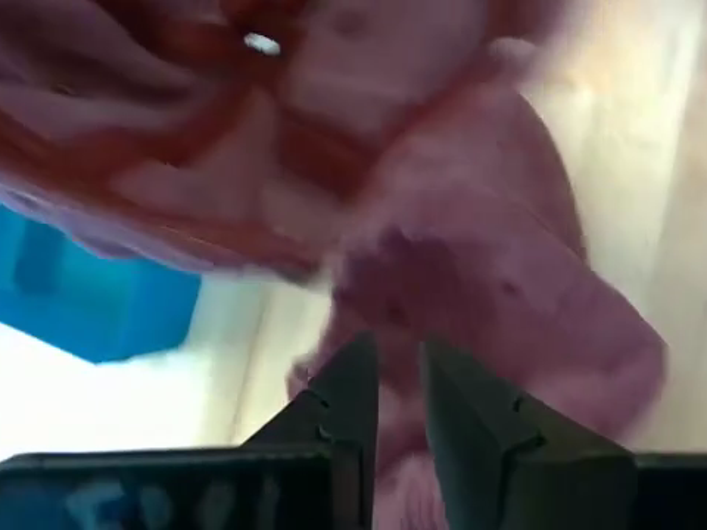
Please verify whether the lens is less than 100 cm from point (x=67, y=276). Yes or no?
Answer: Yes
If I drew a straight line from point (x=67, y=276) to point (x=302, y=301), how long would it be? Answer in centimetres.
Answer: ~24.8 cm
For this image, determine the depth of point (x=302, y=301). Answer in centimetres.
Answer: ~33.0 cm
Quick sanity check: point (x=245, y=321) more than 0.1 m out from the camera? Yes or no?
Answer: Yes
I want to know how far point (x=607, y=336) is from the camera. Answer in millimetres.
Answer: ~223 mm
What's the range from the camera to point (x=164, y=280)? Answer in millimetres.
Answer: ~326 mm
